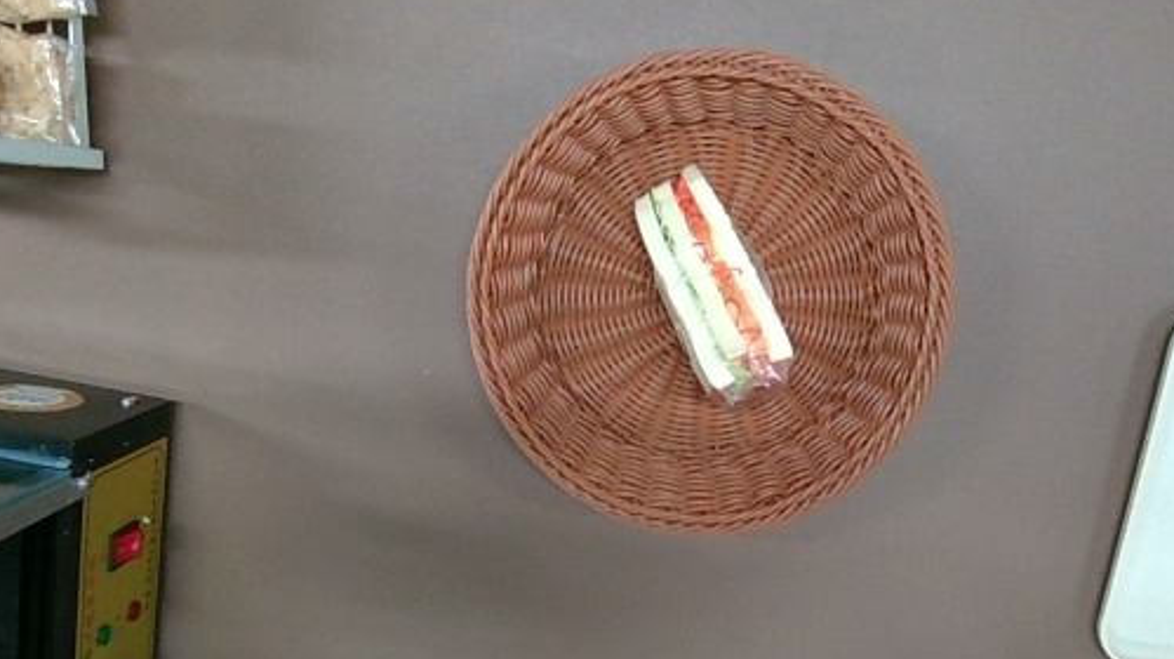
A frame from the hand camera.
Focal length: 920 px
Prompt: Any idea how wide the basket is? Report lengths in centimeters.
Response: 29.3 cm.

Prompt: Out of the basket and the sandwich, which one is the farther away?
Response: The basket.

